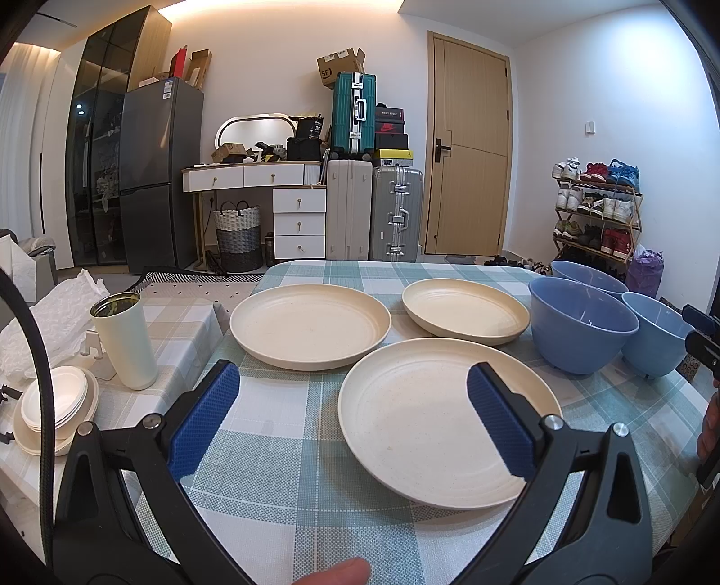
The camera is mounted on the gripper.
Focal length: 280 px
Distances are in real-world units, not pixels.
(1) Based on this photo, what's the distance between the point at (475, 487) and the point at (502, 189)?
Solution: Around 3.2 m
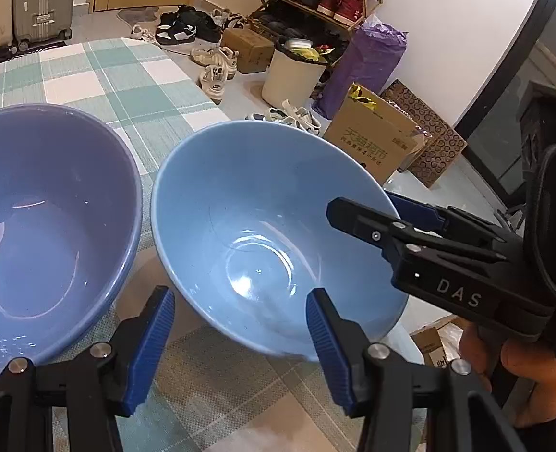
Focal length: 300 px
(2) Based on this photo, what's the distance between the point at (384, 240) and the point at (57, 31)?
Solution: Around 2.0 m
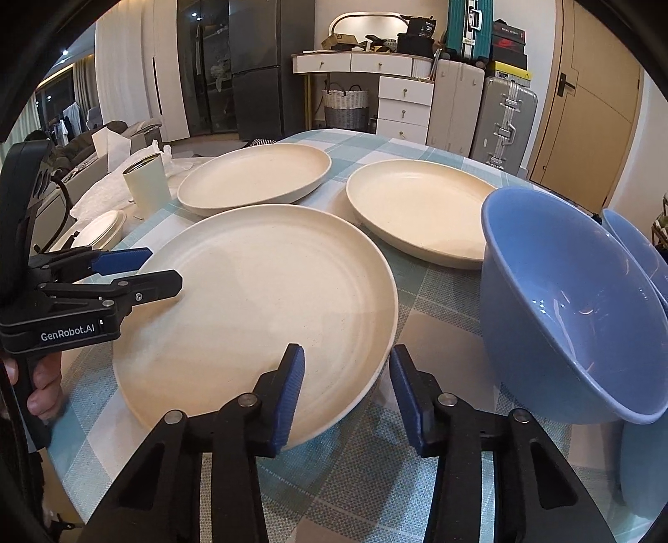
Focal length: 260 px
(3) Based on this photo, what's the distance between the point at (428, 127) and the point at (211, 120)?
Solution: Around 2.3 m
